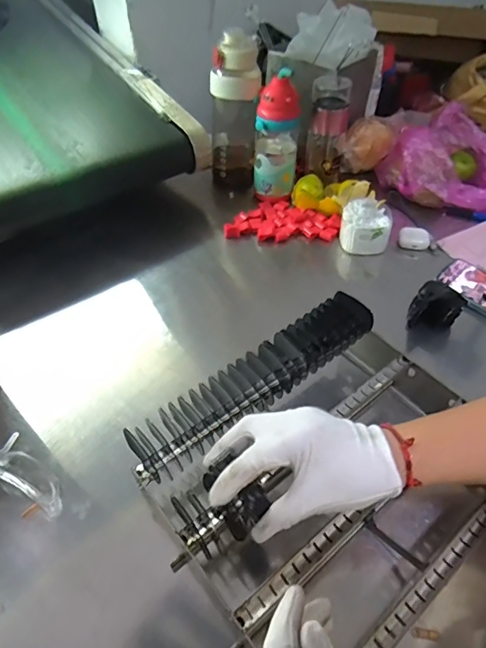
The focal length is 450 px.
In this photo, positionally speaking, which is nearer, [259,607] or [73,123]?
[259,607]

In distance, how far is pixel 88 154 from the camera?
700mm

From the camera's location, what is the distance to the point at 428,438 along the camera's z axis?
14.94 inches

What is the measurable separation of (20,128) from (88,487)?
56.0 cm

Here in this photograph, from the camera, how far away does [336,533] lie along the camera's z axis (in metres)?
0.383

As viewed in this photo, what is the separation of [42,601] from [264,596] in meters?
0.208

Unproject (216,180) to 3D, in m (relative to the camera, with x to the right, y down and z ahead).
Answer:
(-0.052, -0.281, 0.876)

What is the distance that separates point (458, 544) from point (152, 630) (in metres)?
0.280

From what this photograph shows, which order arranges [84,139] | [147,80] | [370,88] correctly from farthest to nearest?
[370,88] > [147,80] > [84,139]

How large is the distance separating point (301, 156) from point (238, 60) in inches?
8.68

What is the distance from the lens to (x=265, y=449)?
342 mm

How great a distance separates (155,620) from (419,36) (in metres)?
1.135

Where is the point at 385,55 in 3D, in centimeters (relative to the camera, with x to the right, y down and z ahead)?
(29.5, -55.7, 92.9)

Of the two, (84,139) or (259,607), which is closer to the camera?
(259,607)

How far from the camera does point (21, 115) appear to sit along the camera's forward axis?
2.352 ft

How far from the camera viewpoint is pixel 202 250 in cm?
100.8

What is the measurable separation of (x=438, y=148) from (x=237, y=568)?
0.703m

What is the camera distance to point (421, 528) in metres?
0.434

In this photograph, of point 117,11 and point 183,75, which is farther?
point 183,75

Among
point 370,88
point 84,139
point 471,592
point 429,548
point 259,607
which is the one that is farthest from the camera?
point 370,88

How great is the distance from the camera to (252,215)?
2.642ft

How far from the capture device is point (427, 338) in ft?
2.062

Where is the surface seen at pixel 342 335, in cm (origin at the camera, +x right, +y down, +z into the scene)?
(10.6, 1.2, 47.9)
